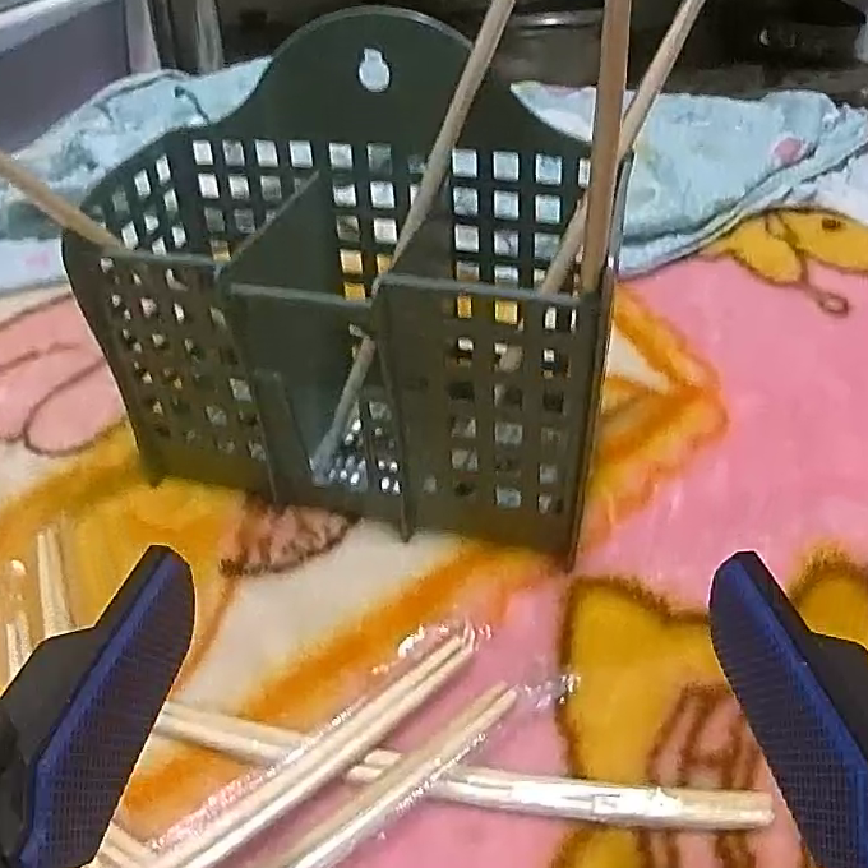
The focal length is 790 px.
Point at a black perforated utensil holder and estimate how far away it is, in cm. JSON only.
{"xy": [241, 296], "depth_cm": 22.7}
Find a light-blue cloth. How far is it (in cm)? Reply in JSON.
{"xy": [716, 164], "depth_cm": 46.2}
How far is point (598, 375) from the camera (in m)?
0.205
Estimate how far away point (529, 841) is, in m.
0.182
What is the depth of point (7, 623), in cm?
24.1
